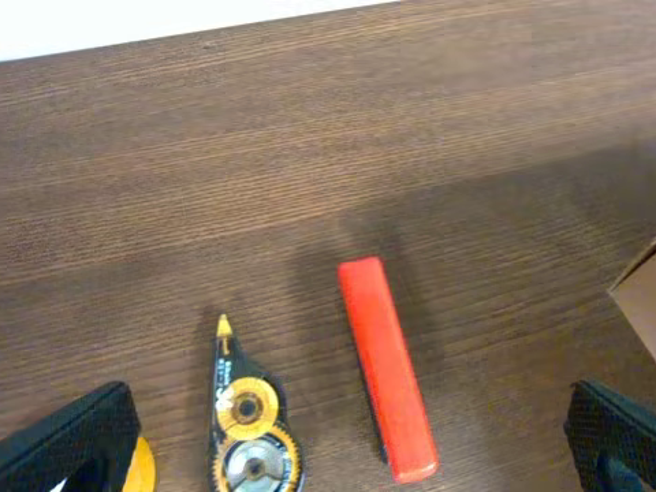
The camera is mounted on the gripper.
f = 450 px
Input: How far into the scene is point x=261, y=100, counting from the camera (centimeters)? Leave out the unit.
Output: 29.0
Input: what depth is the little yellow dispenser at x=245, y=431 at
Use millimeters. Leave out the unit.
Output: 214
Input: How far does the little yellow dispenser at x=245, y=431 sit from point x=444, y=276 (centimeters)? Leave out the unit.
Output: 13.5
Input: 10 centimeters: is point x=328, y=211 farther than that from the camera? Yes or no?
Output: yes
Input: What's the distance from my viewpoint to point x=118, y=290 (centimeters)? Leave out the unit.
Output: 25.0
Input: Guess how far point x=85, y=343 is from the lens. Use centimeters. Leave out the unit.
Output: 24.1
